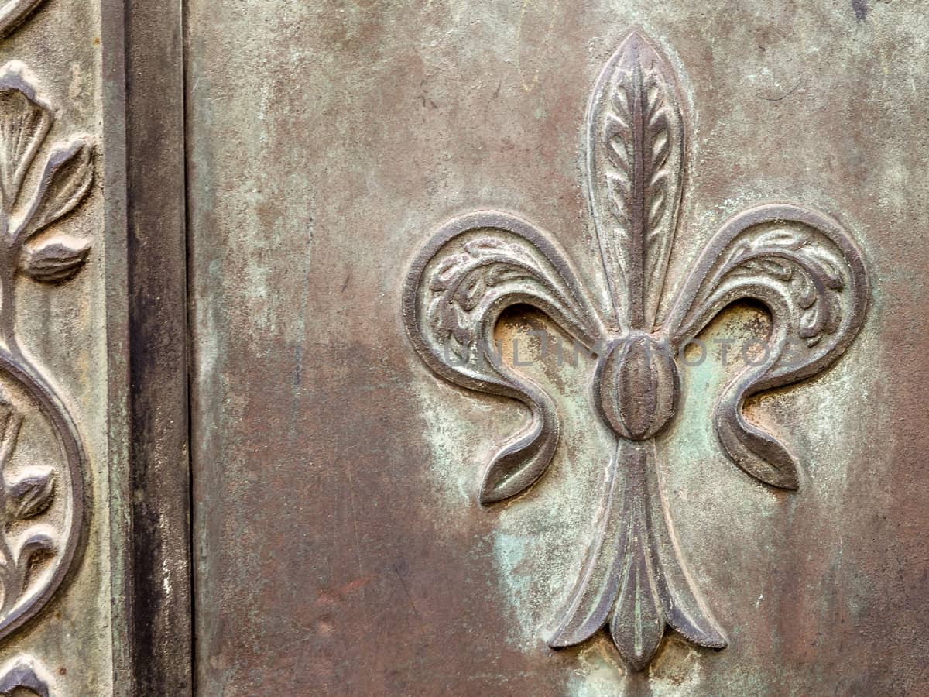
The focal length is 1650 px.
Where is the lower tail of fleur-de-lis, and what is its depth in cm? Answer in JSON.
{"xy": [637, 569], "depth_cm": 65.0}
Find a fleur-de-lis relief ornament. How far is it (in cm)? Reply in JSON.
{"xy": [637, 341], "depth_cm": 64.8}
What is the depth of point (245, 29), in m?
0.641
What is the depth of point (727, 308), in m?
0.658
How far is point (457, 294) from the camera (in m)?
0.644
